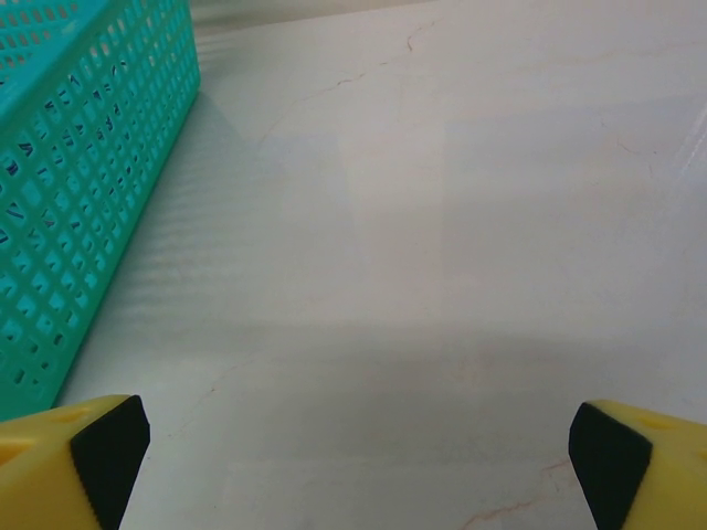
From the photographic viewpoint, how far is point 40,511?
6.5cm

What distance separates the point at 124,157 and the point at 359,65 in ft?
0.61

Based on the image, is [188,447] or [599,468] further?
[188,447]

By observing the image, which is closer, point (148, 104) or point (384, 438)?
point (384, 438)

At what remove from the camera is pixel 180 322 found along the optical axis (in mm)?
201

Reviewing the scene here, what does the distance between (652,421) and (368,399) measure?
10.2 centimetres

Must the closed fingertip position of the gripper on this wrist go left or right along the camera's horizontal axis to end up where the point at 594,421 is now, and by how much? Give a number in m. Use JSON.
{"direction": "right", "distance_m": 0.047}

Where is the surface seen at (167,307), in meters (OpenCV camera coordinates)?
(-0.088, 0.020, 0.207)

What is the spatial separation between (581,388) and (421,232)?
3.81 inches

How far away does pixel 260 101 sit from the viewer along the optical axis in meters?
0.31

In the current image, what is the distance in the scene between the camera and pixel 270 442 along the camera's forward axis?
0.16 metres

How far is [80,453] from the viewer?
7.4cm

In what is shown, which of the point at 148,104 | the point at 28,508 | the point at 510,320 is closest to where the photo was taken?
the point at 28,508

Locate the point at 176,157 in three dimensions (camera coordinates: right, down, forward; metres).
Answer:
(-0.115, -0.071, 0.283)

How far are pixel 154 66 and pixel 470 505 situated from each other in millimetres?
261

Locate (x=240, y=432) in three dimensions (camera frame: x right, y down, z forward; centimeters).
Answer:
(-4.2, 6.4, 16.5)

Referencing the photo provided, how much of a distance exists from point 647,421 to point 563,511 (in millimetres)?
73

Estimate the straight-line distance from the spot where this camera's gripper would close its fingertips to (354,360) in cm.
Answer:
8.3

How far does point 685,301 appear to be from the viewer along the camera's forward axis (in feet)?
0.56

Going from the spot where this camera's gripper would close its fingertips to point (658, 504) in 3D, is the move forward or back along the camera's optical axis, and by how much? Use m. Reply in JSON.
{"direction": "back", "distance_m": 0.026}

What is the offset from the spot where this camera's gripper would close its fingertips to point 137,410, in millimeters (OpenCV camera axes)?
(-47, -3, -2)

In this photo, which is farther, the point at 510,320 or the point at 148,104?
the point at 148,104

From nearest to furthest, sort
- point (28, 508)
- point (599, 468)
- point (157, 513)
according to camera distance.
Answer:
point (28, 508) < point (599, 468) < point (157, 513)

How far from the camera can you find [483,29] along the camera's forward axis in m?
0.33

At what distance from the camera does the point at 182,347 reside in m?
0.19

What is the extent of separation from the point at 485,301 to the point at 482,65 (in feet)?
0.64

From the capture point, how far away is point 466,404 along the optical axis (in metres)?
0.16
